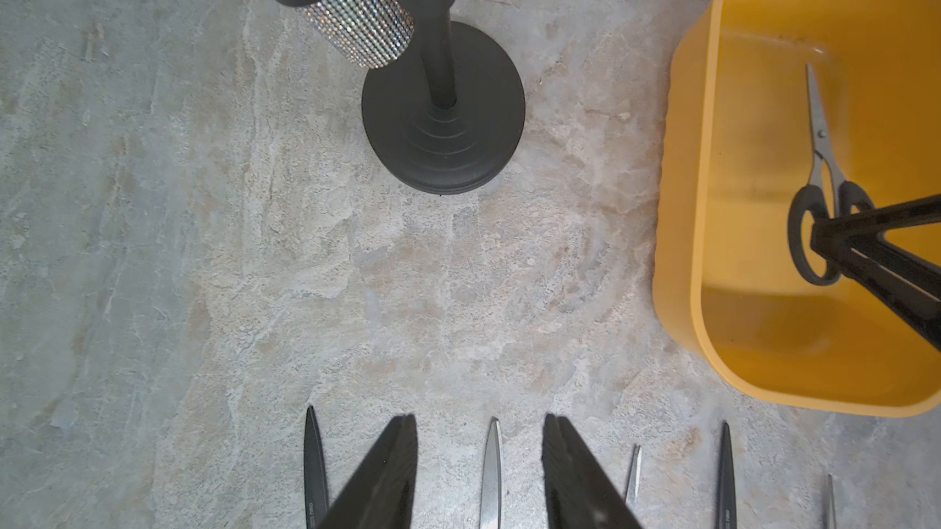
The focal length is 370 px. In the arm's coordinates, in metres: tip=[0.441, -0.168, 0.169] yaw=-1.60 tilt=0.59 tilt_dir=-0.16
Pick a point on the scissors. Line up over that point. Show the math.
Scissors: pixel (810, 200)
Spot straight below the gripper: (468, 320)
Offset right in the picture ≈ 0.202 m
Offset up in the picture ≈ 0.070 m
Picture right, in the arm's axes = (cos(yaw), sin(yaw)) = (cos(-1.60), sin(-1.60)) = (-0.029, -1.000)
Picture up, in the arm's axes = (-sin(yaw), cos(yaw)) = (1.000, -0.029)
Move = offset right × picture right + offset up × picture up = 0.202 × (-0.029, -1.000) + 0.070 × (1.000, -0.029) = (0.064, -0.204) m
Target = tip + move = (0.441, -0.168) + (0.064, -0.204) = (0.505, -0.372) m
Length of the move = √(0.064² + (-0.204)²) = 0.214 m
Lined up before the move (within 0.02 m)? 0.214 ≥ 0.02, so no
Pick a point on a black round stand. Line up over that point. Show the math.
Black round stand: pixel (443, 147)
Spot straight below the gripper: (468, 320)
Offset right in the picture ≈ -0.017 m
Offset up in the picture ≈ 0.105 m
Picture right, in the arm's axes = (cos(yaw), sin(yaw)) = (cos(-1.60), sin(-1.60)) = (-0.029, -1.000)
Picture up, in the arm's axes = (-sin(yaw), cos(yaw)) = (1.000, -0.029)
Move = offset right × picture right + offset up × picture up = -0.017 × (-0.029, -1.000) + 0.105 × (1.000, -0.029) = (0.105, 0.014) m
Target = tip + move = (0.441, -0.168) + (0.105, 0.014) = (0.546, -0.154) m
Length of the move = √(0.105² + 0.014²) = 0.106 m
Lined up before the move (within 0.02 m)? 0.106 ≥ 0.02, so no
